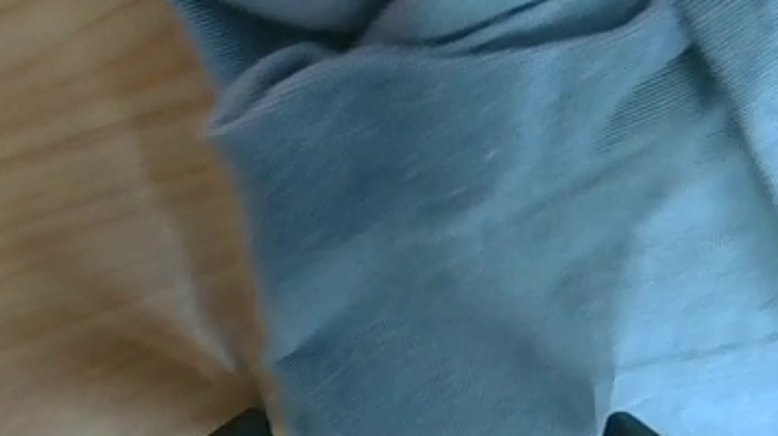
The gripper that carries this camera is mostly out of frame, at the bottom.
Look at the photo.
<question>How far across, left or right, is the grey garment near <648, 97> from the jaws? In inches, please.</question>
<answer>right: 1.2</answer>
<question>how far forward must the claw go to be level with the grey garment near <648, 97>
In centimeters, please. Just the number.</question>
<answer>2.2</answer>
